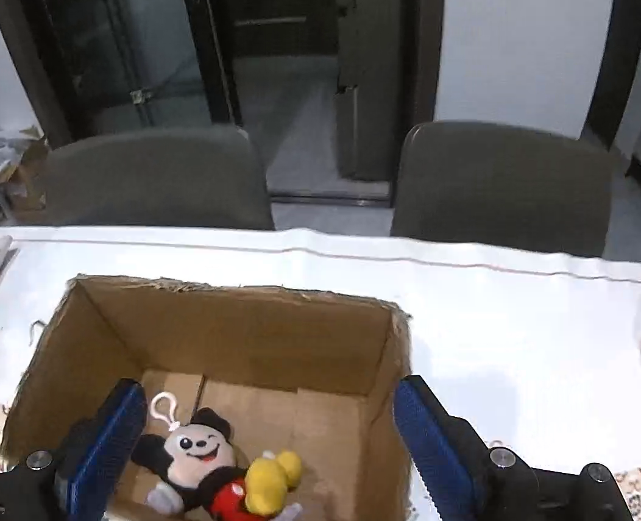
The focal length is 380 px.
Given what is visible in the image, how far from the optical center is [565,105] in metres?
1.03

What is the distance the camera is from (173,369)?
0.33 meters

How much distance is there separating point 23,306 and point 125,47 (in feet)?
3.86

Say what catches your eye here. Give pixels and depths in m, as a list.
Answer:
- open cardboard box (226, 341): 0.268 m
- mouse plush toy (201, 470): 0.228 m

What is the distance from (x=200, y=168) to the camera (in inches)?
18.23

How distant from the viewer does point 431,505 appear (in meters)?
0.26

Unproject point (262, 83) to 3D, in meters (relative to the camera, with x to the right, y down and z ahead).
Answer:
(-0.403, -1.359, 2.632)

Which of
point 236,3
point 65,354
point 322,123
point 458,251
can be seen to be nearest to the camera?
point 65,354

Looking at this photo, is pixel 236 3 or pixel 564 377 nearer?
pixel 564 377

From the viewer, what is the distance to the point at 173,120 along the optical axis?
1.38 meters

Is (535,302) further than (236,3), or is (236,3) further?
(236,3)

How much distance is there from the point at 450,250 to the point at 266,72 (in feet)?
9.37

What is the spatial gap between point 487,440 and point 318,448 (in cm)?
15.9

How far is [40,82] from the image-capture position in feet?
3.63

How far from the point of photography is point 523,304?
39.6cm

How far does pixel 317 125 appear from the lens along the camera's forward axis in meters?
2.16

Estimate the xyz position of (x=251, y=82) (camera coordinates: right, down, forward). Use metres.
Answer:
(-0.493, -1.391, 2.658)

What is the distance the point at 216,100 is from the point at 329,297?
4.213ft
